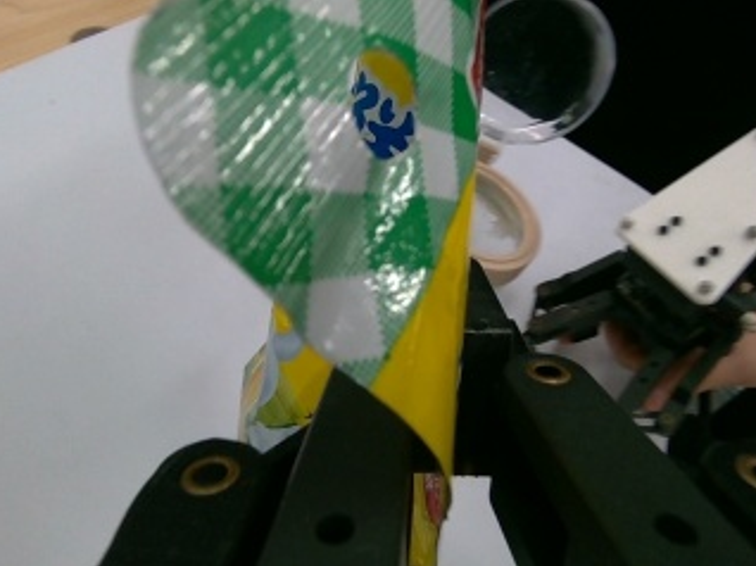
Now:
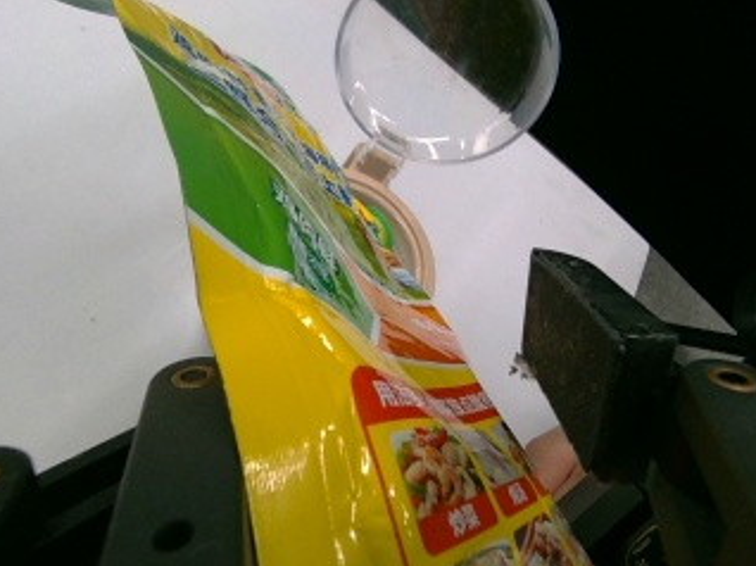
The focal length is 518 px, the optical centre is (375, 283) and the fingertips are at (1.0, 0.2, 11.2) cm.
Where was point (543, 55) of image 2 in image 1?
[603, 51]
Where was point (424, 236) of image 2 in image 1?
[527, 199]
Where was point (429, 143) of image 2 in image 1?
[527, 131]
